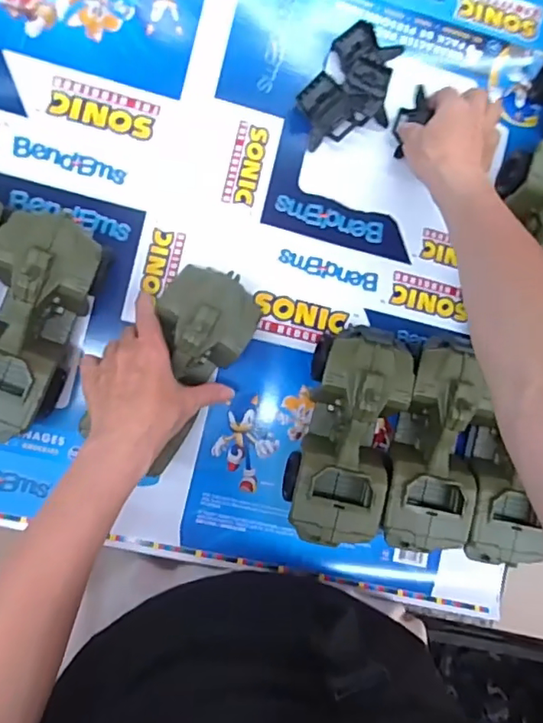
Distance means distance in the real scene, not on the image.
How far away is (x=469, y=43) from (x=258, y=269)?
0.303 meters

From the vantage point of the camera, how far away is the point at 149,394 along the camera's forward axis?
39.2cm

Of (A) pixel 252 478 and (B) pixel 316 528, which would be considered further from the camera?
(A) pixel 252 478

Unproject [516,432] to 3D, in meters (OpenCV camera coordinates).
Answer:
(0.136, 0.039, 0.303)

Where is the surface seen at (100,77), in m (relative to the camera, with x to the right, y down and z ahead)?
(-0.154, -0.256, 0.494)

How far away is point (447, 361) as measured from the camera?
472 millimetres

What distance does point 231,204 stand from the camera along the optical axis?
511 mm

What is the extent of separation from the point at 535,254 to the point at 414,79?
259 millimetres

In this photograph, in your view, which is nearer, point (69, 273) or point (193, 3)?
point (69, 273)

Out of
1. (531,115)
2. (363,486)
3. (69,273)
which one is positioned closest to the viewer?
(69,273)

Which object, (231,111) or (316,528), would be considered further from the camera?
(231,111)

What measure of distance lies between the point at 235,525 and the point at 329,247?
281 mm

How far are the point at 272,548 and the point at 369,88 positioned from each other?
0.442 metres

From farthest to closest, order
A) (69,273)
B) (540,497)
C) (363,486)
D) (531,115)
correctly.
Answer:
(531,115), (363,486), (69,273), (540,497)

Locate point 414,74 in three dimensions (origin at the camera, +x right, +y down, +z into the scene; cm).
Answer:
(13.6, -27.3, 51.9)

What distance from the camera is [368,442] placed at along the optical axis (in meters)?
0.509

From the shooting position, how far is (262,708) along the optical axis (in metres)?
0.265

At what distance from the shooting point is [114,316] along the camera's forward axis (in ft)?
1.649

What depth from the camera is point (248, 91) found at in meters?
0.513

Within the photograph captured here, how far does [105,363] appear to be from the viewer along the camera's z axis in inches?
16.62

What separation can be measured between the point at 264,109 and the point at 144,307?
0.741 ft

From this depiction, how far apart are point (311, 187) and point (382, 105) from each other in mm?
100

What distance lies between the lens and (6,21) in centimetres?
48.4
